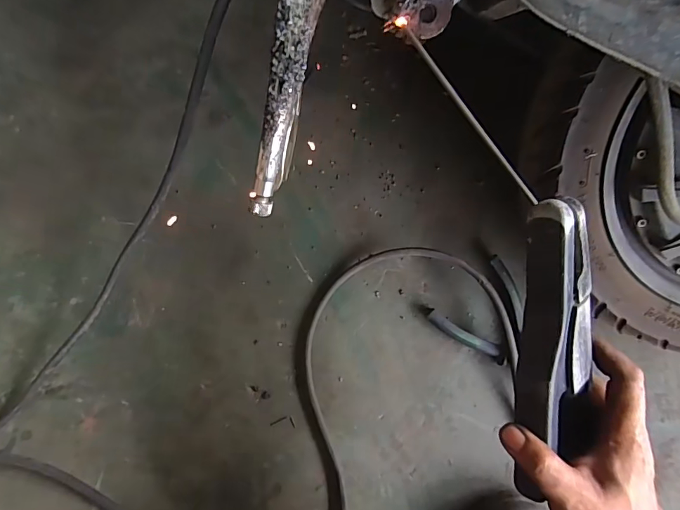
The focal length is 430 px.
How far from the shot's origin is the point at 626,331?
0.466 m

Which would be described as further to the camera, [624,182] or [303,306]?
[303,306]

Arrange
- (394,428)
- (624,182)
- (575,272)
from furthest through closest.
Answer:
(394,428) → (624,182) → (575,272)

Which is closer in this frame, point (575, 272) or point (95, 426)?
point (575, 272)

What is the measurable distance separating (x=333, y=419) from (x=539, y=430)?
0.926 feet

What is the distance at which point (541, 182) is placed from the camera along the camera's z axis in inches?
16.43

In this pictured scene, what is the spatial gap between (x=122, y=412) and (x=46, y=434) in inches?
3.55

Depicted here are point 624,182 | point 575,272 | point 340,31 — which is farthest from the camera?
point 340,31

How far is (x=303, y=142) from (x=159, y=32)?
24.8 centimetres

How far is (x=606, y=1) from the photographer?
0.234 metres

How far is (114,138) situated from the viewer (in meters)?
0.558

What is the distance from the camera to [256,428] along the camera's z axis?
51.8cm

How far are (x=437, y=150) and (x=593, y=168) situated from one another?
0.665 ft

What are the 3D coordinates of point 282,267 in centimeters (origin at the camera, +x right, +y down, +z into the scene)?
(-7.2, 1.6, 54.2)

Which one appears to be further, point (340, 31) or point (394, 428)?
point (340, 31)

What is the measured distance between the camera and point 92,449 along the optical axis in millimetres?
517

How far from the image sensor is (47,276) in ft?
1.755

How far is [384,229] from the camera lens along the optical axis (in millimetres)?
546

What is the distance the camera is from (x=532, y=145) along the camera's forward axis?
0.425 meters

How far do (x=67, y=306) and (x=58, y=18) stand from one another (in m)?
0.380

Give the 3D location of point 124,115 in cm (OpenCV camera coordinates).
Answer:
(-28.4, -18.4, 56.4)

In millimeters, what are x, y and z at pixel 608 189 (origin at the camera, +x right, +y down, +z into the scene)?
(258, -63, 411)

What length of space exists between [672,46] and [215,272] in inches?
18.88
